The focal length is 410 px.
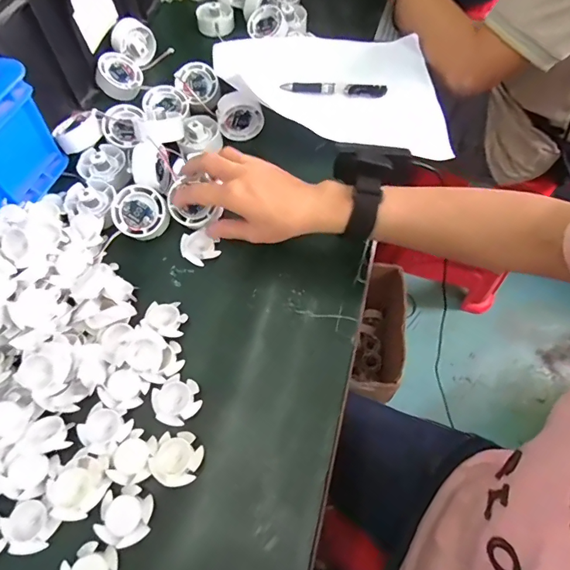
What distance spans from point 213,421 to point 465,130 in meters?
0.642

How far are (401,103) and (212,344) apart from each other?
400 millimetres

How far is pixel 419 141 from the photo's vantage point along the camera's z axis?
1.758 feet

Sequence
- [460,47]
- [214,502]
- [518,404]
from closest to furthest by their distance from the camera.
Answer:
[214,502] < [460,47] < [518,404]

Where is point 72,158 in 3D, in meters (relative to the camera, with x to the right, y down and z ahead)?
(-0.252, -0.150, 0.493)

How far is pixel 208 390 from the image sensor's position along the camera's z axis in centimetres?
36.6

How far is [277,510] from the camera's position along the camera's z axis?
0.327 m

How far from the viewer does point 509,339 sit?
1135mm

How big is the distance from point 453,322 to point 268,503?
95.2 cm

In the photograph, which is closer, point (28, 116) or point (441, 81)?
point (28, 116)

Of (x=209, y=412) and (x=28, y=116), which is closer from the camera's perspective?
(x=209, y=412)

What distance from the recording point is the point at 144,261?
0.433 metres

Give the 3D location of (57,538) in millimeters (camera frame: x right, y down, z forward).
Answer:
(-173, 193, 315)

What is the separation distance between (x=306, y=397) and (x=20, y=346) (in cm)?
24.5

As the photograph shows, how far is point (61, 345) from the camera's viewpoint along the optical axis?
13.59 inches

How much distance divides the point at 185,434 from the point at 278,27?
1.775ft

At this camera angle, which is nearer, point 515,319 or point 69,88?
point 69,88

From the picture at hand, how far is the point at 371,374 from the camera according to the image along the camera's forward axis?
1.069m

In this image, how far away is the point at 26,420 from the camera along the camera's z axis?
0.341 metres

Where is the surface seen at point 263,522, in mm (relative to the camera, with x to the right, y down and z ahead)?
(-17, 184, 322)

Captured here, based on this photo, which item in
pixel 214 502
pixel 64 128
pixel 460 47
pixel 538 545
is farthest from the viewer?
pixel 460 47

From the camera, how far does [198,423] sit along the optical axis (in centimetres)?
35.2

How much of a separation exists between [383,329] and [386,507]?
0.673 meters
